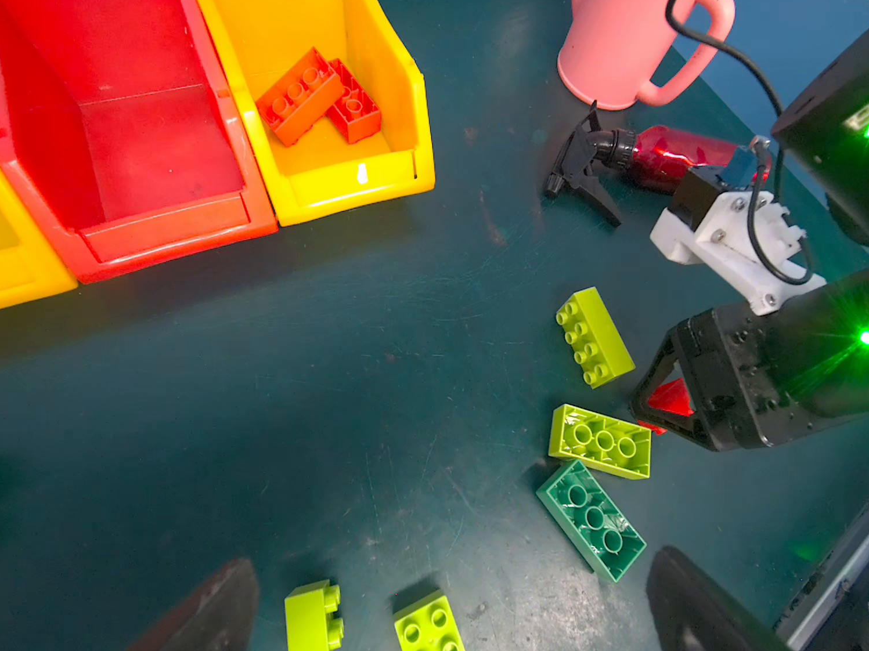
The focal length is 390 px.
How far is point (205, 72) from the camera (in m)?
0.233
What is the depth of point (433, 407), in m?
0.272
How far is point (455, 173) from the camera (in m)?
0.344
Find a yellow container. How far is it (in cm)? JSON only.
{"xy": [274, 10], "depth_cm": 29.9}
